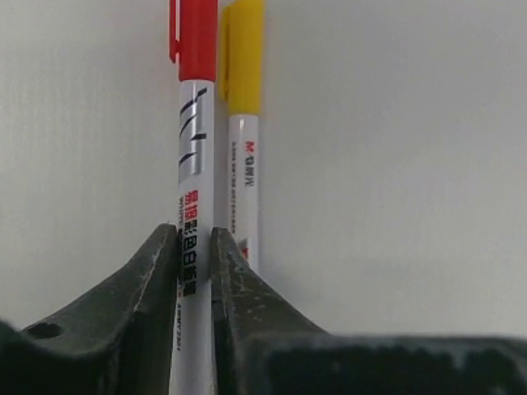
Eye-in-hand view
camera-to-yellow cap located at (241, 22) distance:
175 mm.
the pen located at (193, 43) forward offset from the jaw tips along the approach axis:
48 mm.
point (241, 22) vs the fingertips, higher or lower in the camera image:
Higher.
